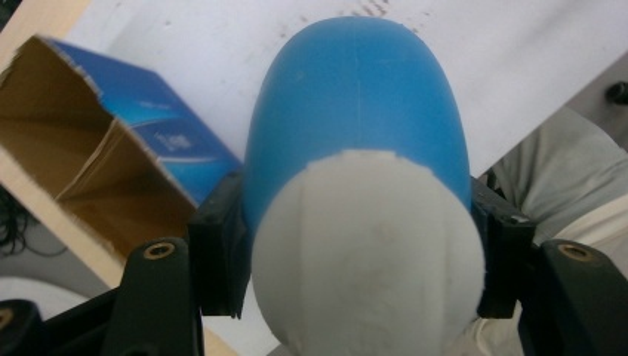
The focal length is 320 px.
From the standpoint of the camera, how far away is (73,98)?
34.9 centimetres

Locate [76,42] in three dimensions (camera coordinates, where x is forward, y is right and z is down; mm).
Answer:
(423, -315, -180)

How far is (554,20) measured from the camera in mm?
359

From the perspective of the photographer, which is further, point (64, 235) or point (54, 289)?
point (54, 289)

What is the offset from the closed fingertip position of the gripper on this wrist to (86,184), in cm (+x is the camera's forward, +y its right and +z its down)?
(18.4, -22.1, 0.0)

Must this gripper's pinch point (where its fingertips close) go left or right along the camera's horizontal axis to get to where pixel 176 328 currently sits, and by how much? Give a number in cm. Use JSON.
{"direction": "left", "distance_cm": 3.3}

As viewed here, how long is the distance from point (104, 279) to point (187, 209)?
0.213m

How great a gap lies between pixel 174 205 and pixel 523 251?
39.8 centimetres

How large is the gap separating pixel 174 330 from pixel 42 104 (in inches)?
15.03

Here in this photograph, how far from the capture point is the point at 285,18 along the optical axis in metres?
0.389

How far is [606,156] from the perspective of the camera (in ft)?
1.533

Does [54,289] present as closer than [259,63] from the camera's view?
No

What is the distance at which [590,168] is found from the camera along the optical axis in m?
0.470

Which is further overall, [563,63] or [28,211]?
[28,211]

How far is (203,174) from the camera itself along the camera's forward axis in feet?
1.020

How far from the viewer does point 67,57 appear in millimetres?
268

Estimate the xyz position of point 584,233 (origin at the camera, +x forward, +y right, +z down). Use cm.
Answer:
(47.4, 40.5, 8.3)

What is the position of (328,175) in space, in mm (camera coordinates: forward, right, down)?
(63, 3, 0)

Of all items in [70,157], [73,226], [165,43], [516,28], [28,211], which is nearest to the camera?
[70,157]

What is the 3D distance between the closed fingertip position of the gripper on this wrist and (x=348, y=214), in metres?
0.054

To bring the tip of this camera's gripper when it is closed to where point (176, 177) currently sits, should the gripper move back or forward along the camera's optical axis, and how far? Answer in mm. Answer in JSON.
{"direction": "forward", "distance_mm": 157}

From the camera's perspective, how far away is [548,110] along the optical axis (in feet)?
1.227

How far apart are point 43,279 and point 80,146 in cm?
126.6

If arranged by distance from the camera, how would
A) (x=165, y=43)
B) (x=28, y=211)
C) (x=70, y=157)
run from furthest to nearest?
1. (x=28, y=211)
2. (x=165, y=43)
3. (x=70, y=157)

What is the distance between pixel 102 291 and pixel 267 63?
1.252 m

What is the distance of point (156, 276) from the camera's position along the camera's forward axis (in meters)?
0.064

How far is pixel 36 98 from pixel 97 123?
0.083m
